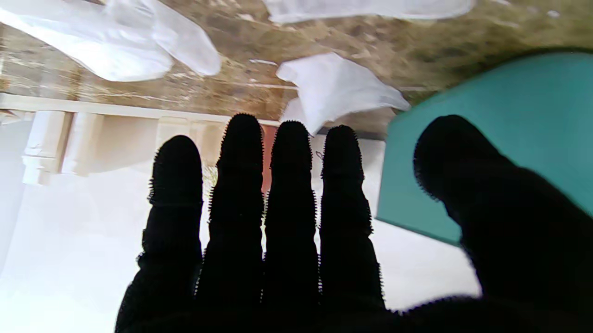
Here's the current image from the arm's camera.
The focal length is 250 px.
From the camera's viewpoint, the closer of point x=26, y=243 and point x=22, y=89 is point x=22, y=89.
The depth of point x=571, y=177 is 0.151 metres.
Between point x=94, y=276 and point x=489, y=110, the more distant from the lens is point x=94, y=276.
The camera sees point x=451, y=254 at a depth of 0.534 metres.
Straight-line distance, point x=571, y=177 to point x=26, y=243: 0.892 metres.
Point x=130, y=87 is at a depth of 0.375 metres.
